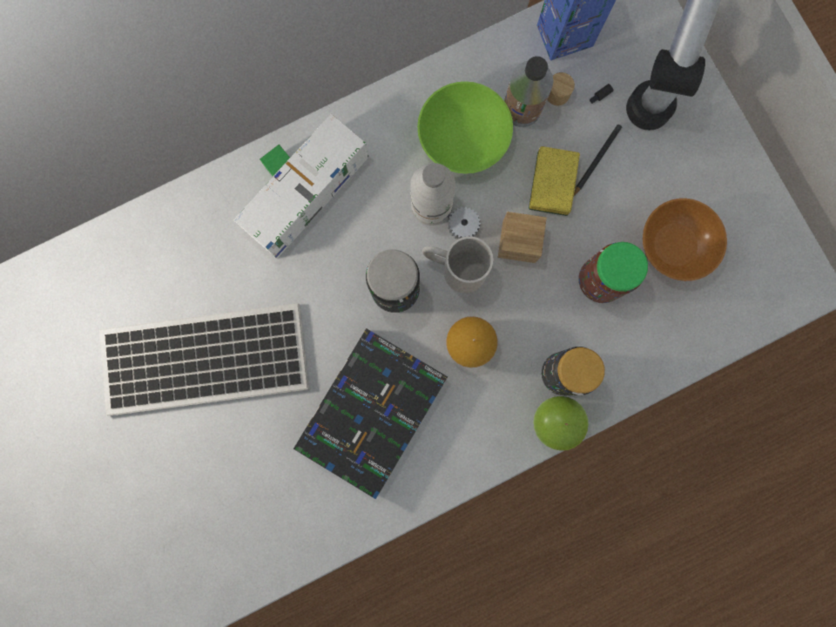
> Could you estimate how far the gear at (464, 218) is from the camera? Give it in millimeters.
1119 millimeters
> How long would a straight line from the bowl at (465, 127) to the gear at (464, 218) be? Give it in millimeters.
150 millimeters
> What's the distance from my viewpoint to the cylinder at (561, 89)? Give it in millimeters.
1130 millimeters
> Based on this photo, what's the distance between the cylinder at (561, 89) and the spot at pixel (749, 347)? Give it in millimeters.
484 millimeters
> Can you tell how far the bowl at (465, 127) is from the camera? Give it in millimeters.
1155 millimeters
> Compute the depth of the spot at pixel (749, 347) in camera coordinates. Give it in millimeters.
1120 millimeters
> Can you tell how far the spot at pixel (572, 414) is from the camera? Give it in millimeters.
1040 millimeters
